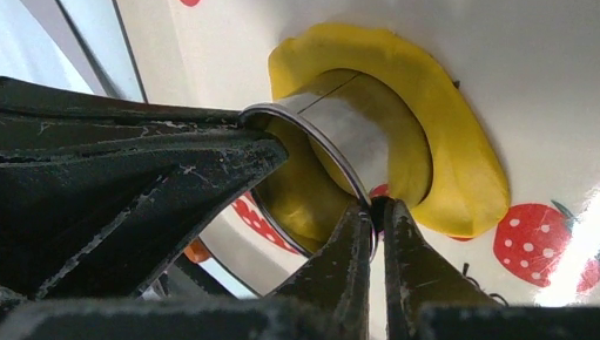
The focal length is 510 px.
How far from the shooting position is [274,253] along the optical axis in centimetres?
29.3

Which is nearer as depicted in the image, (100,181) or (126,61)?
(100,181)

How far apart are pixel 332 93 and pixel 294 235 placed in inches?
2.15

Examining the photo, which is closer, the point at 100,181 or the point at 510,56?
the point at 510,56

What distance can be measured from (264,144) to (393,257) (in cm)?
7.9

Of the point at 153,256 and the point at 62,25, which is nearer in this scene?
the point at 153,256

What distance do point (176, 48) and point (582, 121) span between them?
18.5 centimetres

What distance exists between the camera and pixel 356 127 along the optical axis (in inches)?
5.53

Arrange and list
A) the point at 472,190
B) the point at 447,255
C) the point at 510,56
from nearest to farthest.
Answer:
the point at 510,56
the point at 472,190
the point at 447,255

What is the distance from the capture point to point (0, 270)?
0.455 feet

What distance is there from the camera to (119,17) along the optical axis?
0.238 m

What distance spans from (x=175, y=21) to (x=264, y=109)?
0.103 m

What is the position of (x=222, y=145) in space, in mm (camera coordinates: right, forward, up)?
(-23, 158, 7)

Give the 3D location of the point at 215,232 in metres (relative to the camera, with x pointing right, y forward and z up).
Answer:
(-0.052, 0.336, -0.040)

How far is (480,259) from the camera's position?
0.164 m

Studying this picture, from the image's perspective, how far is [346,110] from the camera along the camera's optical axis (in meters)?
0.143

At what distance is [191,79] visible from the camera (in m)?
0.249

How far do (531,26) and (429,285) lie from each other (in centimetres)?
6.6

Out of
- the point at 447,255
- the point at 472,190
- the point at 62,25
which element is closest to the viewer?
the point at 472,190

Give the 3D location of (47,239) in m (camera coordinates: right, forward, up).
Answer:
(-0.067, 0.150, -0.019)

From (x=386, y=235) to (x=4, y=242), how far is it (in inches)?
3.94

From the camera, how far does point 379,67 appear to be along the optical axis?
5.79 inches

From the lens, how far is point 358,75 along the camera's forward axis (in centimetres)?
15.3
